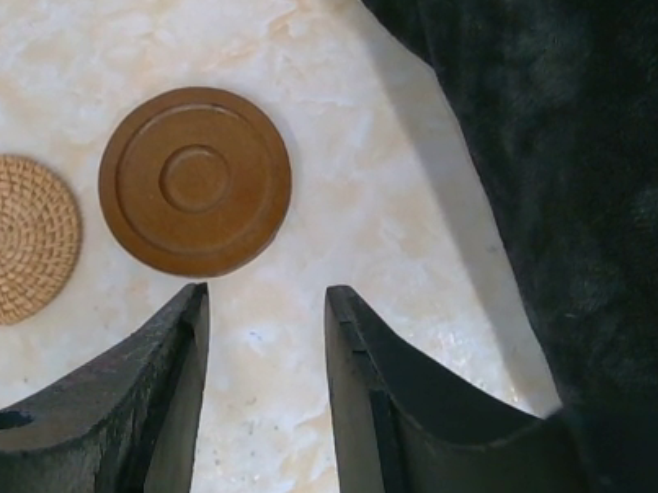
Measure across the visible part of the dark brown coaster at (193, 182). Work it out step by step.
Physical size ≈ 10.7 cm
Edge pixels: (100, 182), (289, 182)
Apparent size = 289 - 100 = 189 px
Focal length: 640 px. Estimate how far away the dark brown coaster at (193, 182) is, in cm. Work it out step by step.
Depth = focal length × physical size / apparent size = 640 × 10.7 / 189 = 36.2 cm
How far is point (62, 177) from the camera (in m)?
0.372
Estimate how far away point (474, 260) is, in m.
0.352
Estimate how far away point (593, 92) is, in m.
0.217
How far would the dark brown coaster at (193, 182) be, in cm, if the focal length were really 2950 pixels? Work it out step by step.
Depth = focal length × physical size / apparent size = 2950 × 10.7 / 189 = 167.0 cm
